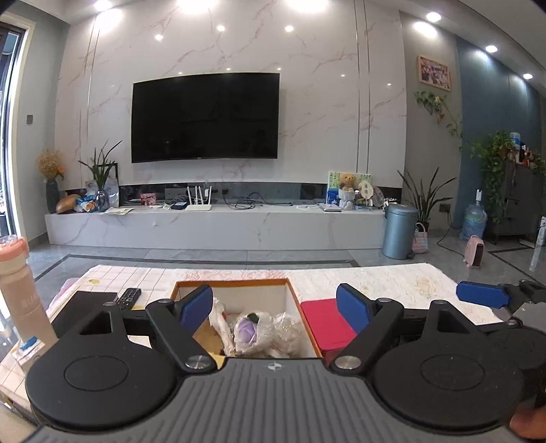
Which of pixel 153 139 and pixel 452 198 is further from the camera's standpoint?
pixel 452 198

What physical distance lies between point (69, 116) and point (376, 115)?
275.1 cm

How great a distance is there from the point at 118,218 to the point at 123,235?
0.439ft

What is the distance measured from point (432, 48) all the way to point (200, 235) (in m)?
2.783

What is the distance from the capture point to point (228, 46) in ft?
5.278

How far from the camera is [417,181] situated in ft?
6.737

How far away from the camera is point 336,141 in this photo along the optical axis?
190.4 centimetres

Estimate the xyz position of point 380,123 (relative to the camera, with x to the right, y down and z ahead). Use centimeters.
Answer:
(88.8, -88.0, 187.4)

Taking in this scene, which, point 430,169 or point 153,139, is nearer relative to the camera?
point 153,139

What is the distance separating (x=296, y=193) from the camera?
201.5 centimetres

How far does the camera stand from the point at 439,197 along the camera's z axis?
2.120 m

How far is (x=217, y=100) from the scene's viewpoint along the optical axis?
1653 mm

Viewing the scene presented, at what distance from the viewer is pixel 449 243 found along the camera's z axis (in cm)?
203.7

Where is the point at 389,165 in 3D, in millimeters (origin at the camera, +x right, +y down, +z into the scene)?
(985, -537, 1990)

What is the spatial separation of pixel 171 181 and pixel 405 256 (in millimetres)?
1922

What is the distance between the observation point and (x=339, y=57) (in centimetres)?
168.8

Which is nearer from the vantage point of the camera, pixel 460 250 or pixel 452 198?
pixel 460 250
